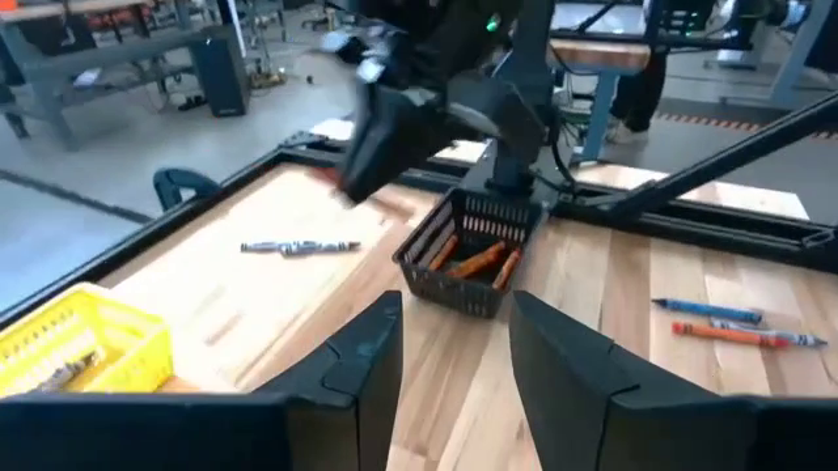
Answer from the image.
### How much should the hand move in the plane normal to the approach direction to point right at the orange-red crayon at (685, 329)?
Right: 0.232 m, down: 0.155 m

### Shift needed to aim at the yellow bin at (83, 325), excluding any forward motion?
Left: 0.308 m, down: 0.141 m

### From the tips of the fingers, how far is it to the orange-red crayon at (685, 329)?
0.368 m

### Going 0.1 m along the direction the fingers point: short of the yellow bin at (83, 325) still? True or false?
True

